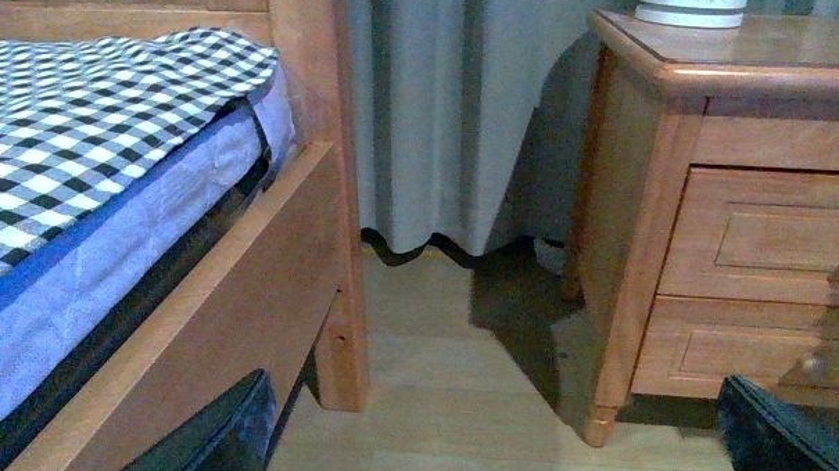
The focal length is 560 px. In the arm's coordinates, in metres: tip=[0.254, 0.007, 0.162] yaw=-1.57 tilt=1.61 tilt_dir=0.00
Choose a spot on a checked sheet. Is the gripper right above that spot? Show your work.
Checked sheet: at (110, 119)
Going straight down, the gripper lands: below the image
Gap right in the image ≈ -0.197 m
Gap up in the image ≈ 0.239 m
Image right, in the arm's axes = (cos(yaw), sin(yaw)) = (cos(-1.57), sin(-1.57)) = (0.001, -1.000)
Image up, in the arm's axes = (-sin(yaw), cos(yaw)) = (1.000, 0.001)
Move = gap right * image right + gap up * image up = -0.197 * (0.001, -1.000) + 0.239 * (1.000, 0.001) = (0.239, 0.197) m
New position = tip + move = (0.254, 0.007) + (0.239, 0.197) = (0.493, 0.204) m
Length of the move = sqrt(0.239^2 + 0.197^2) = 0.310 m
Lined up (within 0.02 m)? 0.310 >= 0.02, so no
